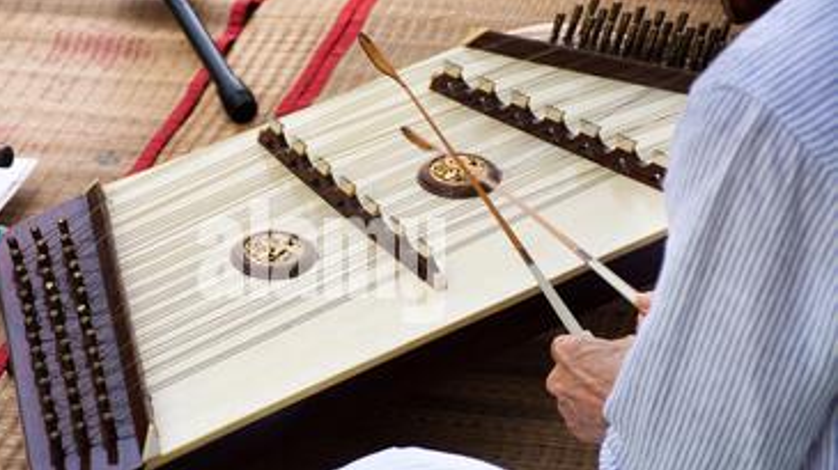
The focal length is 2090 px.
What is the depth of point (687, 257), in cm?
140.1
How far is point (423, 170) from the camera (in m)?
2.08
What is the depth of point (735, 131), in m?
1.36
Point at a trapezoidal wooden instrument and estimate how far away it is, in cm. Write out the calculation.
Position in the image: (320, 251)
Edges: (24, 416), (719, 44)
Span in pixels = sqrt((719 - 24)**2 + (416 - 44)**2) = 788 px
True span ~ 75.1 cm
Depth = focal length * true span / span in pixels = 2090 * 75.1 / 788 = 199.2 cm
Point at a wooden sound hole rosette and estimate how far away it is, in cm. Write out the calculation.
Position in the image: (455, 179)
Edges: (419, 179), (499, 173)
Span in pixels = sqrt((499 - 419)**2 + (179 - 173)**2) = 80 px
True span ~ 7.9 cm
Depth = focal length * true span / span in pixels = 2090 * 7.9 / 80 = 206.4 cm
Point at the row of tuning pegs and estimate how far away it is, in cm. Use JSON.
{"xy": [65, 354], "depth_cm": 191.3}
